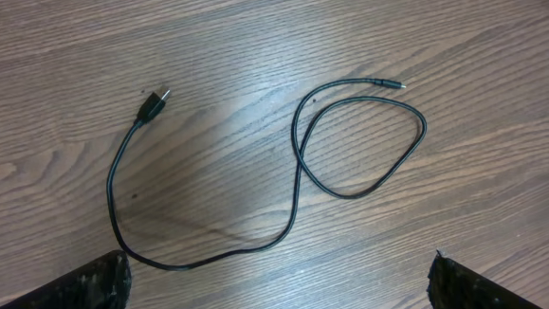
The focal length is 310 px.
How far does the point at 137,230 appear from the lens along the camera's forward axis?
12.61 inches

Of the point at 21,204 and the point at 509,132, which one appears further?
the point at 509,132

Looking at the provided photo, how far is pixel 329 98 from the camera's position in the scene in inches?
13.20

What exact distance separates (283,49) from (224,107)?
87mm

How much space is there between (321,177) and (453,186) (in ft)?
0.55

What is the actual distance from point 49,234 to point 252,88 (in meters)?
0.25

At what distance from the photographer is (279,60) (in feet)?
1.07

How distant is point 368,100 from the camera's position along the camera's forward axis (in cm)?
34.1

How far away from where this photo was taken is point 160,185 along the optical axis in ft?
1.05

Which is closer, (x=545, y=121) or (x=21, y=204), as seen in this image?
(x=21, y=204)

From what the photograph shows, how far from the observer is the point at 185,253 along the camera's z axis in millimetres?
329

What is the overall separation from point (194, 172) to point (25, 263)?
0.19 meters

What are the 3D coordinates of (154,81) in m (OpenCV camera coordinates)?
(-0.119, -0.073, 0.311)

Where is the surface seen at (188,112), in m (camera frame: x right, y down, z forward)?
(-0.087, -0.043, 0.318)

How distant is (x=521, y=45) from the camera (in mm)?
360

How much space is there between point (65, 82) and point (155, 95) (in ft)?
0.28

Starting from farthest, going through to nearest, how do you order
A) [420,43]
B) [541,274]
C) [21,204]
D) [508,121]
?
[541,274] → [508,121] → [420,43] → [21,204]

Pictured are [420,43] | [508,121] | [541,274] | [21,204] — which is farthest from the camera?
[541,274]

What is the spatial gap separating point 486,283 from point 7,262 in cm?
40.0

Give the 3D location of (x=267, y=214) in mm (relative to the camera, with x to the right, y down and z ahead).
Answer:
(-7, 66, 337)

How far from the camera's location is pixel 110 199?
313 mm

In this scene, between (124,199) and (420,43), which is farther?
(420,43)

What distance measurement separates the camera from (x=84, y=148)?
30.8 centimetres
